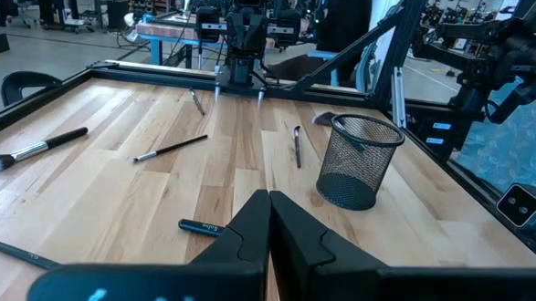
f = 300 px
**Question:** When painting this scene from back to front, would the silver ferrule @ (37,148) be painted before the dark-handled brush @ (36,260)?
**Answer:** yes

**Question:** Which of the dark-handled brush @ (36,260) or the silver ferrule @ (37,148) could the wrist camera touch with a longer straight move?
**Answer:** the silver ferrule

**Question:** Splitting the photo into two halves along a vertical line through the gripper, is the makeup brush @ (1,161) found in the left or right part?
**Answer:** left

